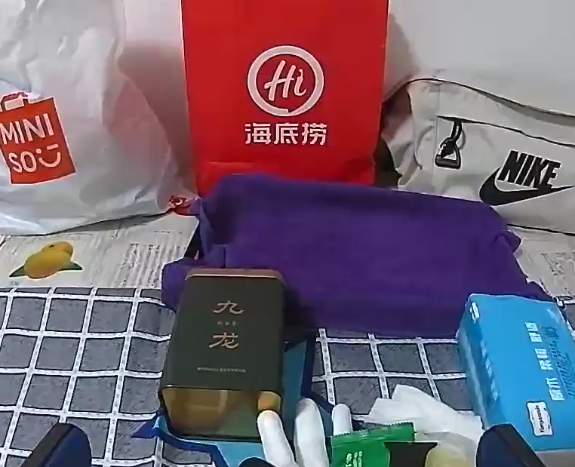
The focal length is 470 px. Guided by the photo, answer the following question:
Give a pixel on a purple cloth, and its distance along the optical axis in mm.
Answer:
(354,255), 490 mm

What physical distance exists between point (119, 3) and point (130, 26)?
0.518 ft

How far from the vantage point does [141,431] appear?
0.989 ft

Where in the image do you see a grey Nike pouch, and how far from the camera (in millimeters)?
(511, 157), 536 millimeters

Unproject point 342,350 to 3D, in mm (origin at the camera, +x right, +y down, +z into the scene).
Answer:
(46, 97, 375)

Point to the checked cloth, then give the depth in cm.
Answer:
(6, 374), 33.3 cm

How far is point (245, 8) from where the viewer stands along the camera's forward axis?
46.5 cm

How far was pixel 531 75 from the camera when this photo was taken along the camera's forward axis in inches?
25.47

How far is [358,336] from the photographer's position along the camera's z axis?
391 millimetres

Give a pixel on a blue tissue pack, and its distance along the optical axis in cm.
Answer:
(535,374), 28.4 cm

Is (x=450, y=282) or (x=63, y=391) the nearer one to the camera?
(x=63, y=391)

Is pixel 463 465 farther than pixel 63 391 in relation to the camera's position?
No

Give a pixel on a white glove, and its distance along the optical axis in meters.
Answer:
[309, 450], 0.282 meters

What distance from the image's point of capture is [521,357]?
0.299m

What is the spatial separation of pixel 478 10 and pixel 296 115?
1.118ft

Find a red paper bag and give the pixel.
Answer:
(285, 74)

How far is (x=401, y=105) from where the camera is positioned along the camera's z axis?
0.594m

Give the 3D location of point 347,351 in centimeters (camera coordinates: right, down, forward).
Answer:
(5.0, 9.8, 37.5)

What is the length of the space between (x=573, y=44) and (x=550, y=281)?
433mm

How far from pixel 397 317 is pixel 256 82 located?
30.4cm

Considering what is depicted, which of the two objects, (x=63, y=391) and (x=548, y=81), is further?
(x=548, y=81)

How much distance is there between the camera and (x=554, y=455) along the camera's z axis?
23.4 cm

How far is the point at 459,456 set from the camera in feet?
0.805
